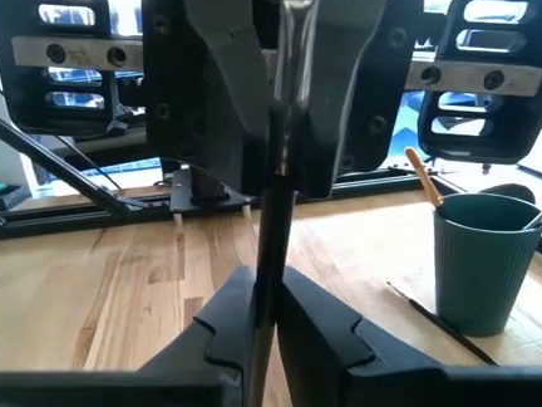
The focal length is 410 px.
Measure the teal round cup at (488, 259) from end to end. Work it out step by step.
True span ≈ 12.3 cm
Edge pixels: (488, 195), (488, 336)
Span in pixels = 336 - 195 = 141 px
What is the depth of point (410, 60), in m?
0.116
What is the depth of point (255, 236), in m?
0.564
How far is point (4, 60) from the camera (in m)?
0.131
